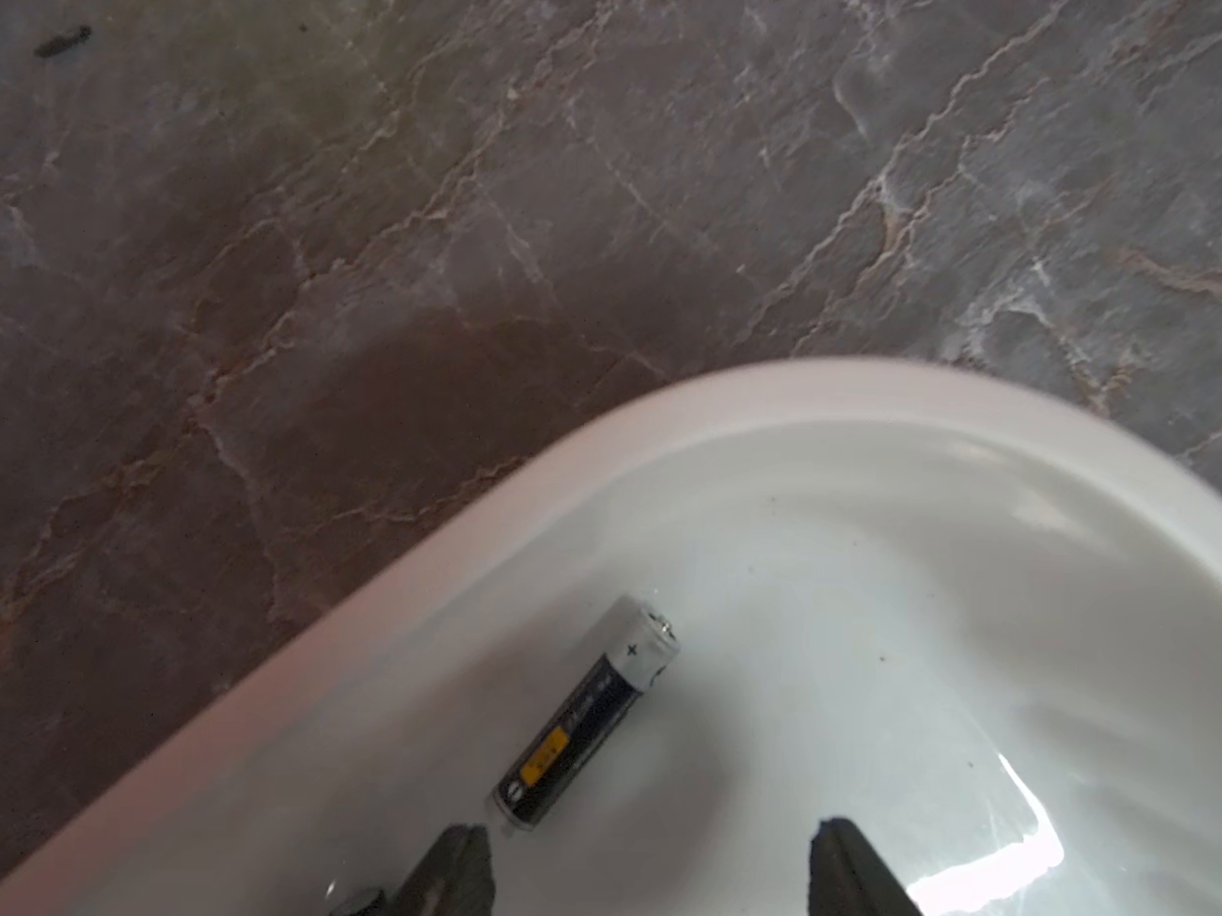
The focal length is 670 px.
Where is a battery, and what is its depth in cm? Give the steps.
Pixel: (625, 669)
Endpoints: (508, 818), (664, 619)
Apparent span = √((664 - 508)² + (818 - 619)²) = 253 px
Physical span ≈ 4.1 cm
Distance = focal length × physical span / apparent span = 670 × 4.1 / 253 = 10.9 cm
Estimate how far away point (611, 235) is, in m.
0.129
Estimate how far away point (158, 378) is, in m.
0.134
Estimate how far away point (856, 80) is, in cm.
12.8
